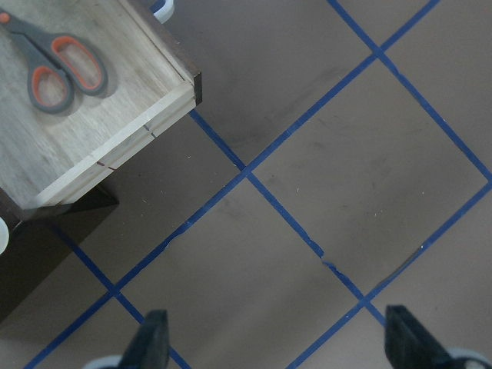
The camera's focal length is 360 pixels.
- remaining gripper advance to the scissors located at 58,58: 20.8 centimetres
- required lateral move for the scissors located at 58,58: Left
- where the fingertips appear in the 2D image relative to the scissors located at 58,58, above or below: Below
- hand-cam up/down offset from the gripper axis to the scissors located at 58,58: Up: 16.3 centimetres
